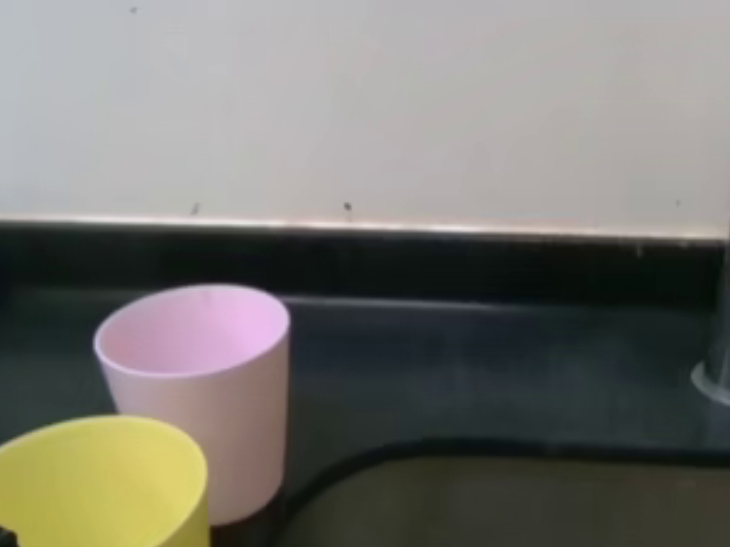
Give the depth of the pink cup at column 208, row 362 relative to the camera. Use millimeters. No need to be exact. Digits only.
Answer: 347
